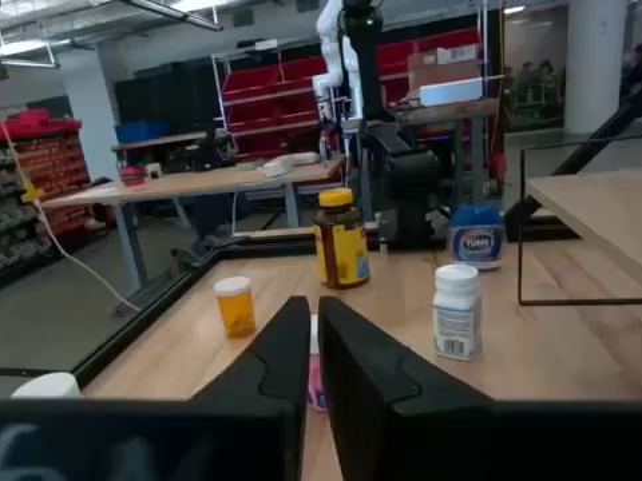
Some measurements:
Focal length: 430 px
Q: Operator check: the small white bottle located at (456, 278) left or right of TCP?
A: right
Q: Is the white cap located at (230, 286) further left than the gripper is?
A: yes
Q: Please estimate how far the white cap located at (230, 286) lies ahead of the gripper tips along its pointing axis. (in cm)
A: approx. 37.6 cm
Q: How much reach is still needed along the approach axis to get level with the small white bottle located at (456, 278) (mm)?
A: approx. 276 mm
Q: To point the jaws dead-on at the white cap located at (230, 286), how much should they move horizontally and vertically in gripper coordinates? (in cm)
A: 7.1 cm to the left; 17.0 cm down
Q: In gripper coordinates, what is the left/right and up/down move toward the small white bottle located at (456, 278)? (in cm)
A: 15.6 cm to the right; 11.4 cm down
